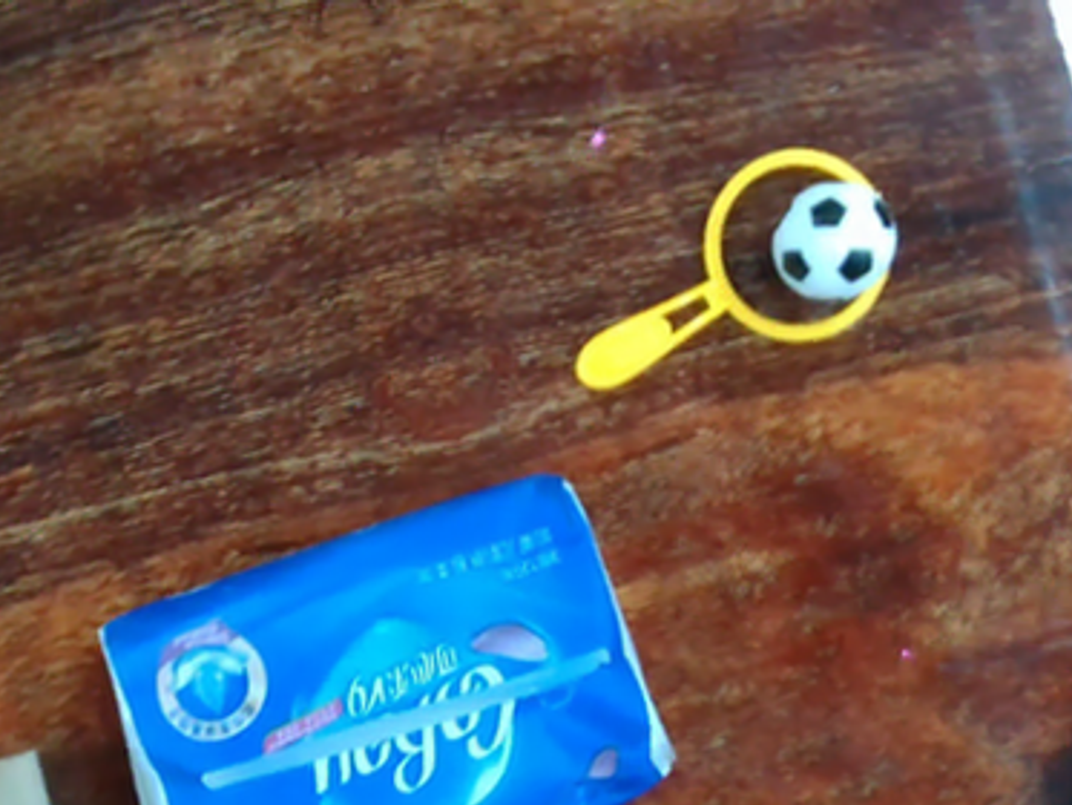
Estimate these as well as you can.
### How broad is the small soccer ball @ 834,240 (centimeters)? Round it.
roughly 3 cm

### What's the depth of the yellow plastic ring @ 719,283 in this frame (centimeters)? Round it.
About 42 cm.

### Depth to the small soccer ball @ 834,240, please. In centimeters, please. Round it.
Looks like 39 cm.

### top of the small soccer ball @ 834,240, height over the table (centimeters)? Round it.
Its top is 4 cm up.

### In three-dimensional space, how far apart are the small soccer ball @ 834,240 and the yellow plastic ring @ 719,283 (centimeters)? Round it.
Around 4 cm.

